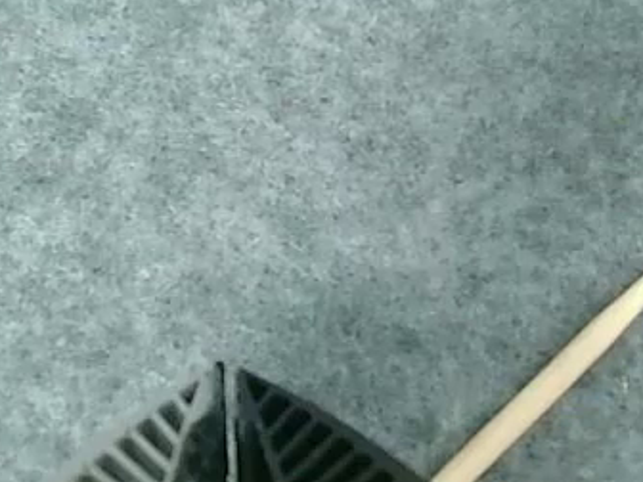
Operator: How much extra depth does point (538,58) have over point (121,460), in m? Digits only.
Robot: 0.071
Operator: At what distance from the camera does point (136,280) appear, in m? Digits only.
Robot: 0.158
Operator: Give an estimate of the distance between the slanting wooden chopstick seen at (555,377) and point (431,108). I need it in m. Digits only.
Robot: 0.057
Operator: Report the depth value at the slanting wooden chopstick seen at (555,377). I need it in m. Digits only.
Robot: 0.161
